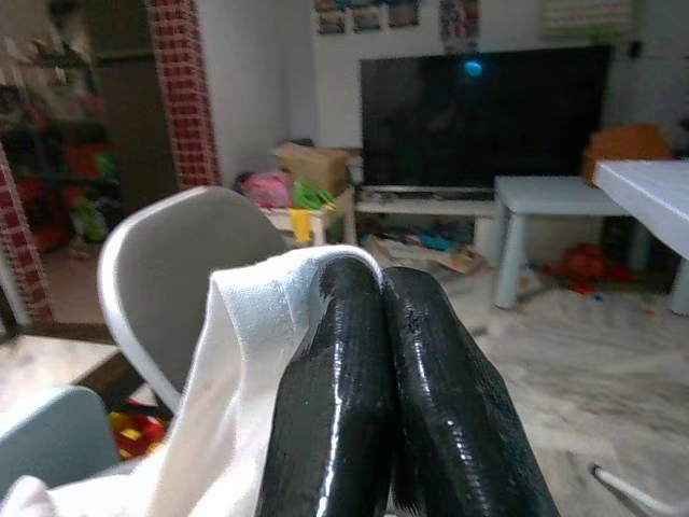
Camera-wise, pixel (x=159, y=483) or pixel (x=640, y=474), which is closer?
Answer: pixel (x=159, y=483)
Quick one: depth of the crumpled white cotton garment near (x=242, y=357), in cm? Number only.
Answer: 10.0
What's the front-to-back distance from pixel (x=152, y=358) to pixel (x=566, y=465), relative to the camera, in cm? Number only.
Answer: 54.8
how far away is pixel (x=335, y=260) from the camera in this shot
Give it in cm. Number only.
Answer: 9.5
distance from camera to pixel (x=294, y=318), in cm? Number only.
Answer: 10.0
What depth does the camera see pixel (x=460, y=329) at, in cm? Number only.
Answer: 6.9
